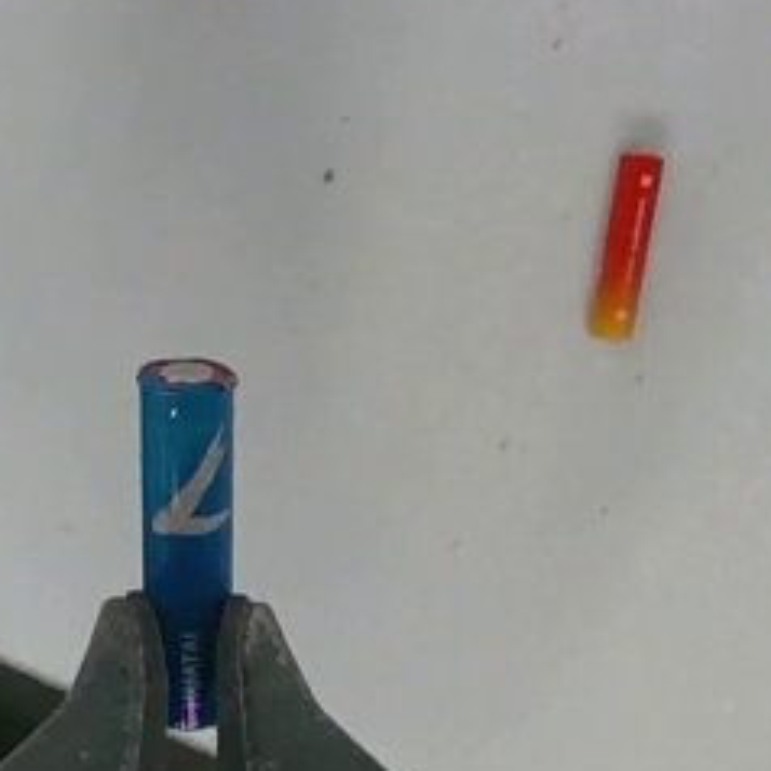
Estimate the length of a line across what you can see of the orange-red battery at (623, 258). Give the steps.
True size ≈ 4.4 cm
Endpoints: (608, 340), (644, 152)
Apparent size = √((644 − 608)² + (340 − 152)²) = 191 px
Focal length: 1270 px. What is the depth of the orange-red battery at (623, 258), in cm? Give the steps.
Depth = focal length × true size ÷ apparent size = 1270 × 4.4 ÷ 191 = 29.3 cm
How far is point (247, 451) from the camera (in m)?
0.335
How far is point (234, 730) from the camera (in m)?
0.104
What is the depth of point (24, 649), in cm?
36.3
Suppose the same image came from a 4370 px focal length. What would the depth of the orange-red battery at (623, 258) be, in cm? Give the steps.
Depth = focal length × true size ÷ apparent size = 4370 × 4.4 ÷ 191 = 100.7 cm
